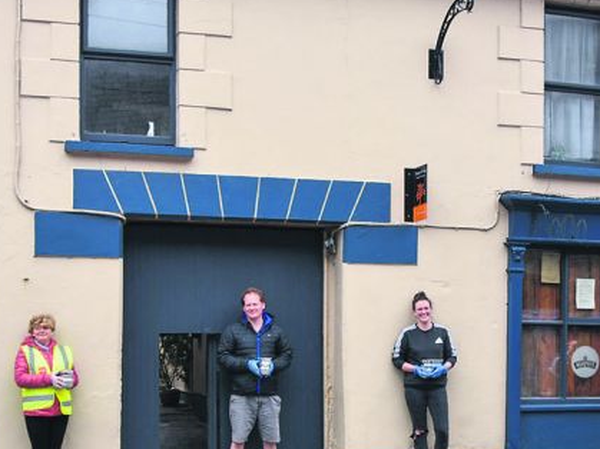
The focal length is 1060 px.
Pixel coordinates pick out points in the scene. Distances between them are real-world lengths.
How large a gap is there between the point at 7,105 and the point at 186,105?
5.36ft

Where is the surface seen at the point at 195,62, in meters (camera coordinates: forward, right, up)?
(10.05, -0.99, 1.54)

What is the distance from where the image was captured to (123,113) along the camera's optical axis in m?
10.1

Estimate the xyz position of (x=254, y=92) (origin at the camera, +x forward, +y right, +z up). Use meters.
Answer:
(10.25, -0.44, 1.27)

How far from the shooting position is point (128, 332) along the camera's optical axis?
33.1 ft

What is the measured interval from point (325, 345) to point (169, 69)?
10.3 feet

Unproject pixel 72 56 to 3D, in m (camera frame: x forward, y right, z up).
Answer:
(9.74, -2.09, 1.54)

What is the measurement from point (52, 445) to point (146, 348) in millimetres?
1366

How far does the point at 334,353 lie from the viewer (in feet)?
34.7

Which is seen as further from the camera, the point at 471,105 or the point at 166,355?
the point at 166,355

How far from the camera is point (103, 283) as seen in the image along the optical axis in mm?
9722

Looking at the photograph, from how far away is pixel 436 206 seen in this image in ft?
35.2

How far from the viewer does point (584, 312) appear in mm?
11443

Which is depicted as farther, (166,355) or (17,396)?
(166,355)

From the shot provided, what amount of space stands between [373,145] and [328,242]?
1.07 metres

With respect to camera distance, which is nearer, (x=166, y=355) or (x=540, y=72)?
(x=540, y=72)

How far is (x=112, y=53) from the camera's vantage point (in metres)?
9.98

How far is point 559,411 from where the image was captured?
11.1m

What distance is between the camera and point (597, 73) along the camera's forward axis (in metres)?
11.7

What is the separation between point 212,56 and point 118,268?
2.20 m

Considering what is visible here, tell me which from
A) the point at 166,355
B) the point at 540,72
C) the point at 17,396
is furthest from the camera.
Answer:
the point at 166,355

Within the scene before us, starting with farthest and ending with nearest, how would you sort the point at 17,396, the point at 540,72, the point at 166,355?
the point at 166,355 → the point at 540,72 → the point at 17,396

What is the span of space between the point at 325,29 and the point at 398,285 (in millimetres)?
2635
